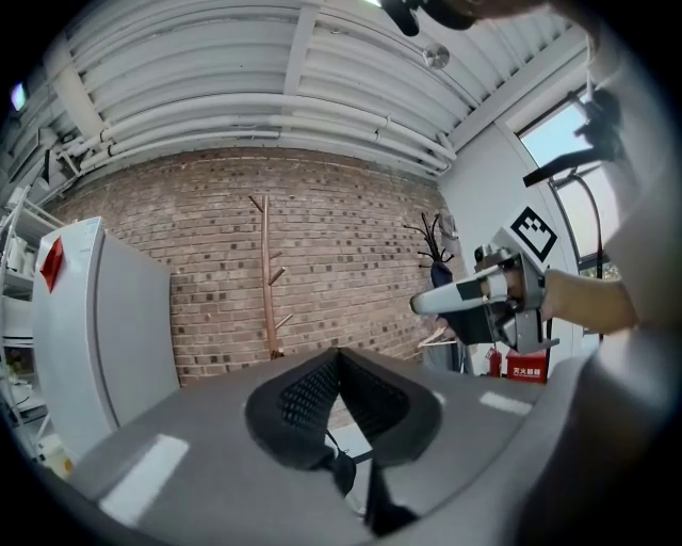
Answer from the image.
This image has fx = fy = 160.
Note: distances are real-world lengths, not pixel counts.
Operator: What's the straight distance from the spot at pixel column 208, row 266 over to the spot at pixel column 476, row 353?
Robot: 257.0 cm
Operator: Point to a coat rack. (Use 'none' if it's out of view.)
Robot: column 266, row 280
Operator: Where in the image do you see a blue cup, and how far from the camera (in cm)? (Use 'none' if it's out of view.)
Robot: none
Operator: Which is the far one, the spot at pixel column 475, row 300 or the spot at pixel column 379, row 250?
Robot: the spot at pixel column 379, row 250
